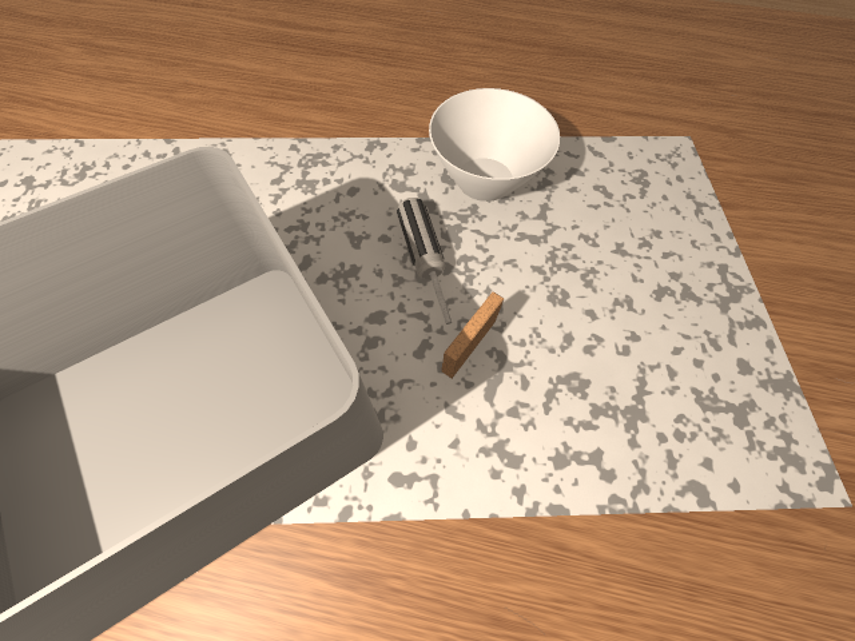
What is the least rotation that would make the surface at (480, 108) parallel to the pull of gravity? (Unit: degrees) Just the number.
26
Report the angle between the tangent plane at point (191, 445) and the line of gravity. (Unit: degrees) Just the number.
90
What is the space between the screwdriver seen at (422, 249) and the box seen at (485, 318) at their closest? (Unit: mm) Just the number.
13
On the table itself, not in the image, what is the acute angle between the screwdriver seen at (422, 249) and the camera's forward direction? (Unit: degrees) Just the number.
17
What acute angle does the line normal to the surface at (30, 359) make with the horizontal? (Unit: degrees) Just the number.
0
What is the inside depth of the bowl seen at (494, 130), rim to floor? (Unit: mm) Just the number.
47
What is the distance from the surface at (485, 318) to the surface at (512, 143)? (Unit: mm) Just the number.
177
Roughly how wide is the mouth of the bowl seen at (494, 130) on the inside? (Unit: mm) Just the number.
94
